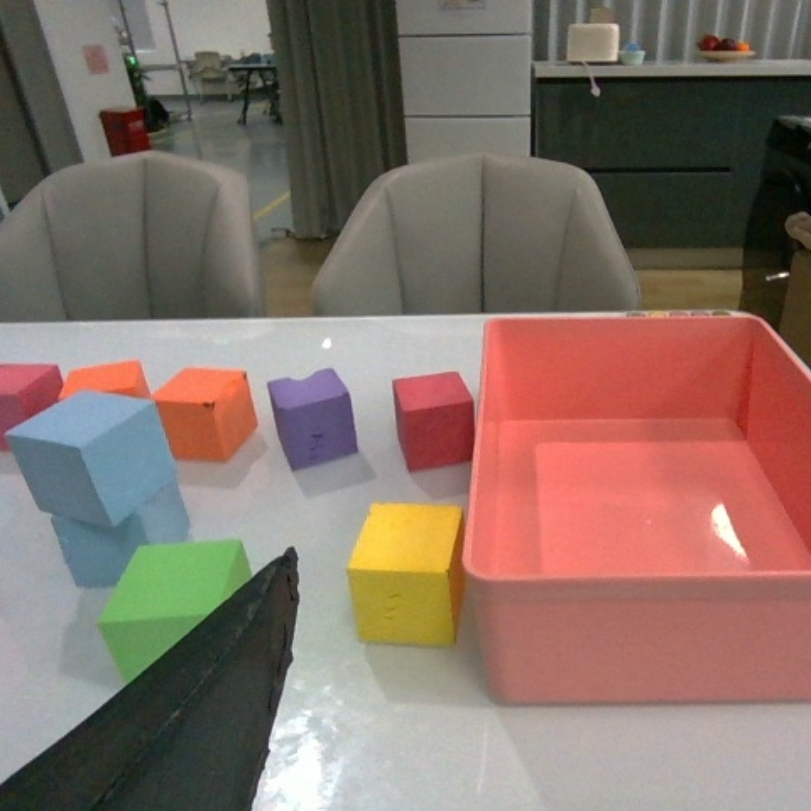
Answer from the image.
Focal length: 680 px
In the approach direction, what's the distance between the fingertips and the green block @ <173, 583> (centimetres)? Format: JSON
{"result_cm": 20.3}
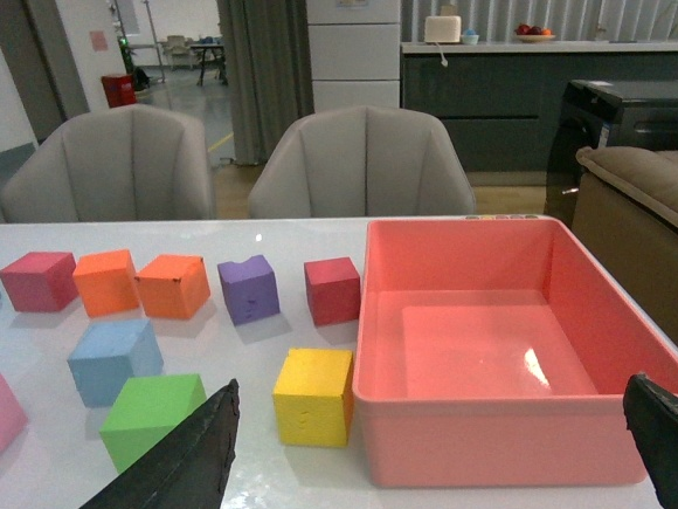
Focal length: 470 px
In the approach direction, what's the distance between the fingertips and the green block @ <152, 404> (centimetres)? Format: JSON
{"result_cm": 20.2}
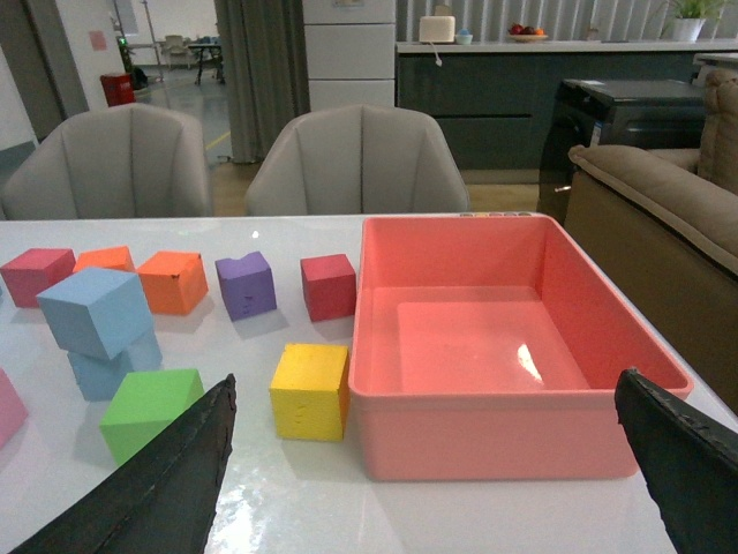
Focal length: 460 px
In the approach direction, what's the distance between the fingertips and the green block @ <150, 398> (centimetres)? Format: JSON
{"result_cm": 20.3}
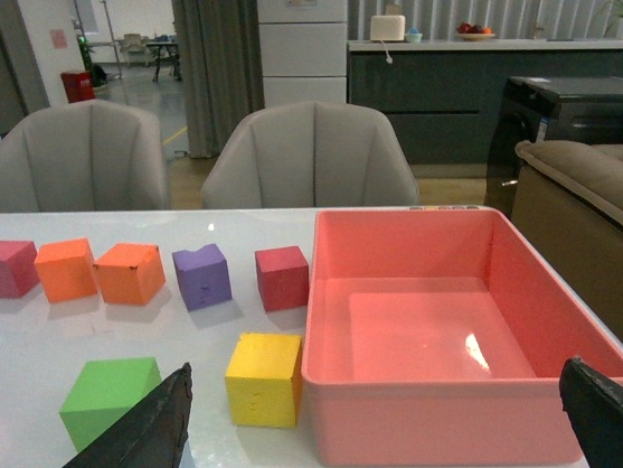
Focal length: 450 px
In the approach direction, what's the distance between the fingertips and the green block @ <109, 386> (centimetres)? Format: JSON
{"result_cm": 20.2}
